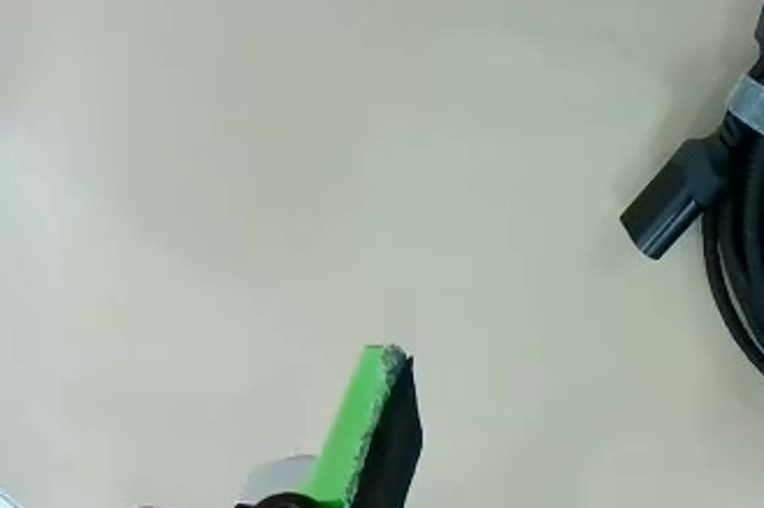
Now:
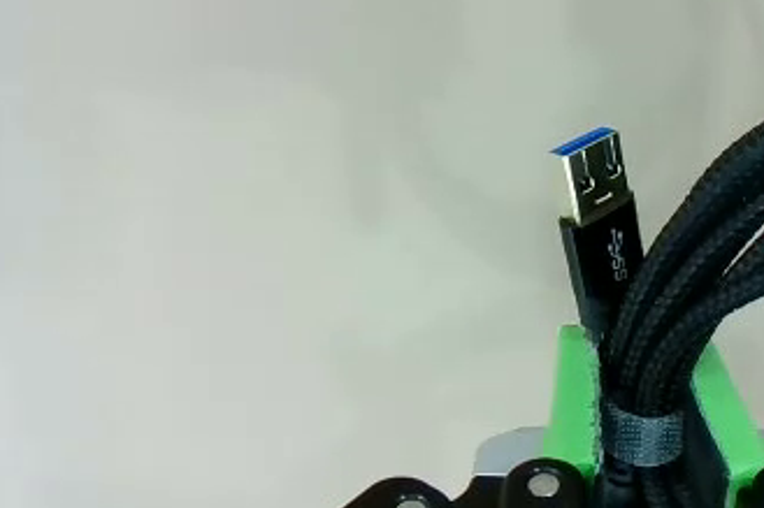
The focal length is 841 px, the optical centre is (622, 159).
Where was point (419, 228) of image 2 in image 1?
[558, 86]
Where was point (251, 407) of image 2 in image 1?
[317, 235]
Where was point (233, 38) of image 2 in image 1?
out of view
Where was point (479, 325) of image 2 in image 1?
[587, 209]
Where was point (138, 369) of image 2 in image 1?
[212, 165]
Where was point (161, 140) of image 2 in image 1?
out of view
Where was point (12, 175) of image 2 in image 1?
out of view
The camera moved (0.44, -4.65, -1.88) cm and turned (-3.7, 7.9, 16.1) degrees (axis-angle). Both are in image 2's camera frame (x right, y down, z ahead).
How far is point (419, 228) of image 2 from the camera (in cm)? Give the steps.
Same point in image 1: (558, 86)
Lens distortion: small
With the camera's turn undone = (558, 86) rotated by (3.7, -7.9, -16.1) degrees = (414, 67)
Parallax in y = 67 - 228 = -161 px
Pixels from centre = 67 - 159 = -92 px
Depth = (focal length * move down - pixels from centre * move ahead) / parallax = (841 * (-4.65) - (-92) * (-1.88)) / (-161) = (-3910.65 - 172.96) / (-161) = -4083.61 / (-161) = 25.4 cm
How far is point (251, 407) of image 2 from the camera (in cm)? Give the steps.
Same point in image 1: (317, 235)
Lens distortion: too large to triangulate
Depth ~ 26.4 cm
